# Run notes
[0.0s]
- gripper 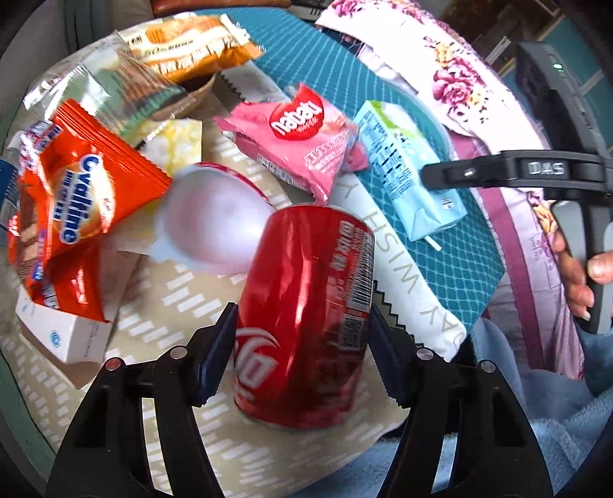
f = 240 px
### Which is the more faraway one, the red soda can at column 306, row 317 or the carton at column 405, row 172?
The carton.

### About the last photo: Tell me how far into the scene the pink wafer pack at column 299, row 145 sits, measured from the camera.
About 11.9 cm.

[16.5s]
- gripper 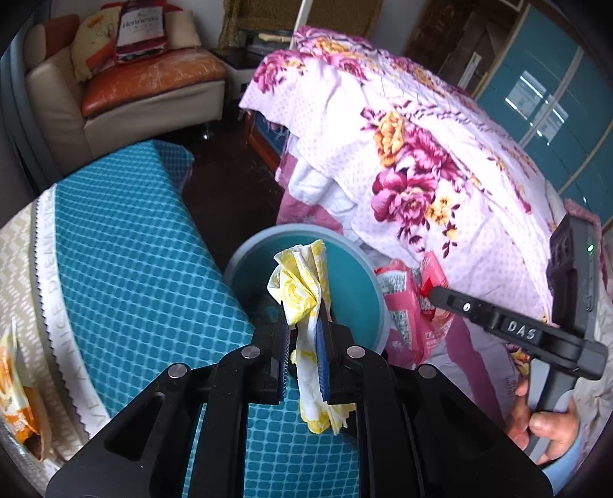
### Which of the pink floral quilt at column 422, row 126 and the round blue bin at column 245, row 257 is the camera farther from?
The pink floral quilt.

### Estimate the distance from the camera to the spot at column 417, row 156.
About 33.3 cm.

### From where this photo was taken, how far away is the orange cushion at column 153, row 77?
About 61.1 cm.

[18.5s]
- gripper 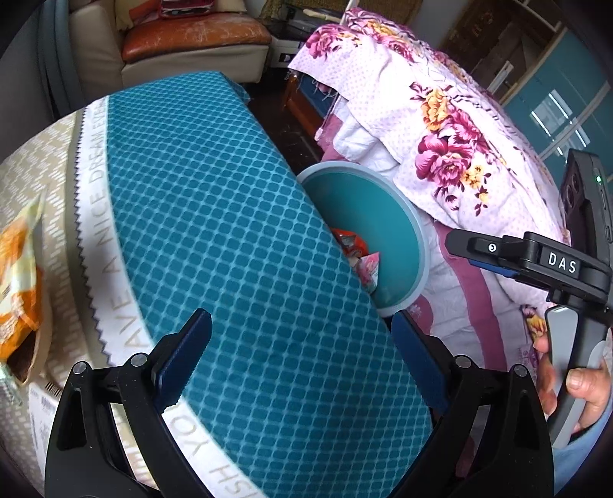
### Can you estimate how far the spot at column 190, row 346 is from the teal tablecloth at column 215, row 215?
About 13.6 cm.

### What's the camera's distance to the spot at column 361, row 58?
About 40.4 cm.

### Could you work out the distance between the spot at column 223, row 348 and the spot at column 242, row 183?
About 15.0 cm.

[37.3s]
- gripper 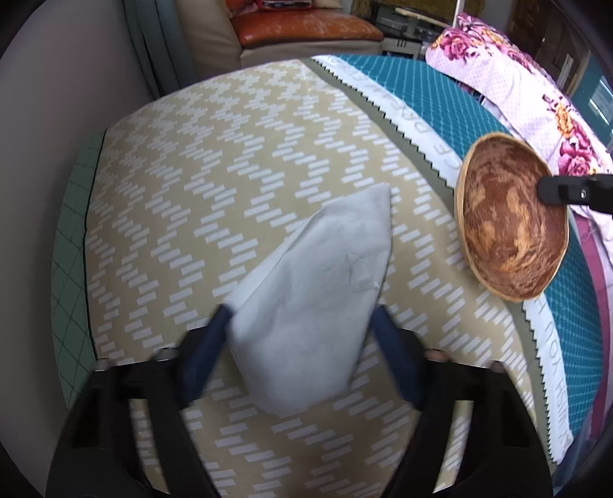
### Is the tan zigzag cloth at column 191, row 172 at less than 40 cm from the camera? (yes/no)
Yes.

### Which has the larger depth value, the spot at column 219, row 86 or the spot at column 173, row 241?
The spot at column 219, row 86.

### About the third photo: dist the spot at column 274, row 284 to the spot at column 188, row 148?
About 17.1 cm.

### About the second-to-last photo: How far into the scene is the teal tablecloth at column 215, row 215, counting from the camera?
About 19.7 cm.

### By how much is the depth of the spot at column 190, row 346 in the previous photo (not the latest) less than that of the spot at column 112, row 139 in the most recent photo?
10.8 cm.

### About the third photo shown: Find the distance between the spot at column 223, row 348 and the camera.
About 15.7 cm.

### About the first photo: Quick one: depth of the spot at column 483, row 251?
About 20.7 cm.

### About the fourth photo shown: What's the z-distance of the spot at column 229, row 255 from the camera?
About 13.5 cm.

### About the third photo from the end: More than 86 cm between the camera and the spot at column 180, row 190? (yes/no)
No.

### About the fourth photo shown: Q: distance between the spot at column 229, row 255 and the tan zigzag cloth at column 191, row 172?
About 8.0 cm.

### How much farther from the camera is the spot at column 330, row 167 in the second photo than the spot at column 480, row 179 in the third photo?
12.7 cm.

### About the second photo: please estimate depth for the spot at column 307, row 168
About 47.1 cm.

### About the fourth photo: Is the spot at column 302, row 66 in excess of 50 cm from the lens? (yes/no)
No.

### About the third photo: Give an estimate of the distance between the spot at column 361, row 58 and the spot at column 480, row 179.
About 38.1 cm.

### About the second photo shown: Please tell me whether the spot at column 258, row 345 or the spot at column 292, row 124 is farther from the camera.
The spot at column 292, row 124.

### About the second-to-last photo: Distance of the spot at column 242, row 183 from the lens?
About 21.8 cm.

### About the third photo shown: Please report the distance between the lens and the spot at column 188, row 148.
About 21.7 cm.

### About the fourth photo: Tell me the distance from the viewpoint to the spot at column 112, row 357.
About 10.7 cm.

